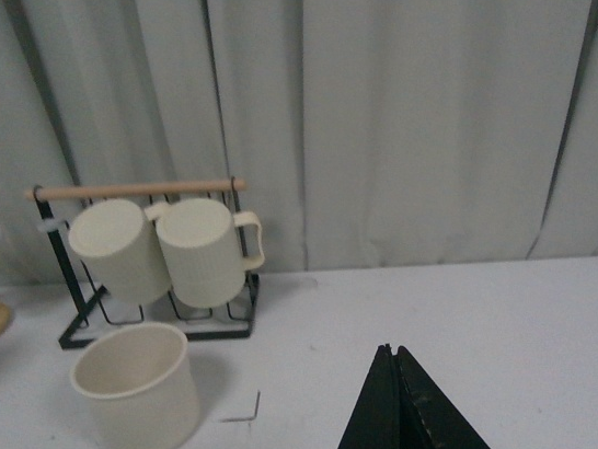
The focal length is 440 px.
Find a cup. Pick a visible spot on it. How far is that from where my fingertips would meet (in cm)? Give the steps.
Where the fingertips would meet: pixel (373, 354), depth ~ 10.0 cm
Cup: pixel (133, 376), depth ~ 42.3 cm
Forward = object depth - fingertip depth = 42.3 - 10.0 = 32.3 cm
Right of the fingertips ~ -20.9 cm
Down from the fingertips ~ 9.5 cm
Total distance = sqrt(forward**2 + right**2 + down**2) = sqrt(32.3**2 + (-20.9)**2 + 9.5**2) = 39.6 cm
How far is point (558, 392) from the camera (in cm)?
44.8
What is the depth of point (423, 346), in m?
0.516
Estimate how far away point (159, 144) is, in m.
0.540
